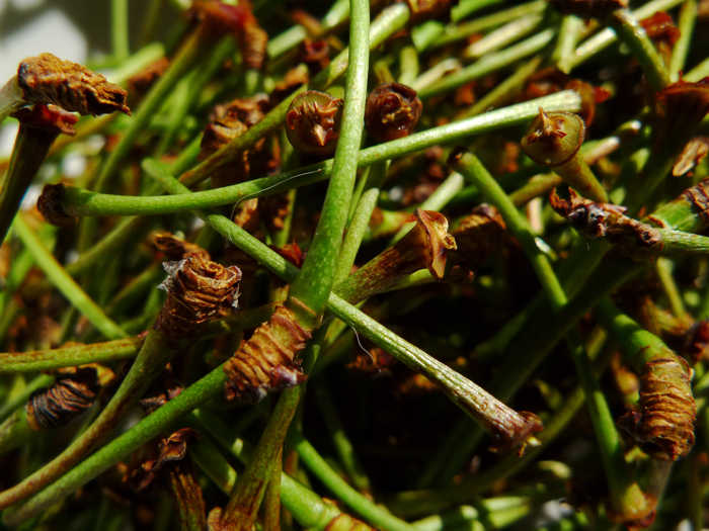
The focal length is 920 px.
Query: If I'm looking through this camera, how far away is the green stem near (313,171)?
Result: 4.9 cm
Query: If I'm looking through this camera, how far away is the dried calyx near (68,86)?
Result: 4.8 cm
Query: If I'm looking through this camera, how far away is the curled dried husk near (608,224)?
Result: 4.9 cm
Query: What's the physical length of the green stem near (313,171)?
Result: 2.8 cm
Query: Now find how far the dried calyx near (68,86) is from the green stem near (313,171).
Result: 1.3 cm
